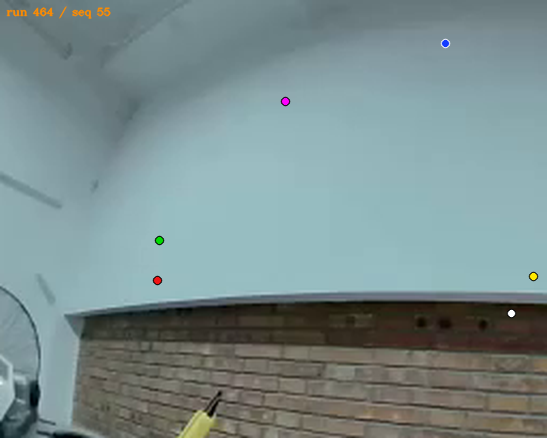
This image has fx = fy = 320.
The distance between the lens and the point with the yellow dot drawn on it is 0.60 m.
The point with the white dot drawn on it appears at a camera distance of 0.69 m.
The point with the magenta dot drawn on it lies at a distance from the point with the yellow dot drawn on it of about 1.26 m.
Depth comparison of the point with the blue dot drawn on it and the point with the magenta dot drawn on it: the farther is the point with the magenta dot drawn on it.
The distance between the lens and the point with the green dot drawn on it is 1.63 m.
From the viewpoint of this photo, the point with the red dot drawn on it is 1.50 m away.
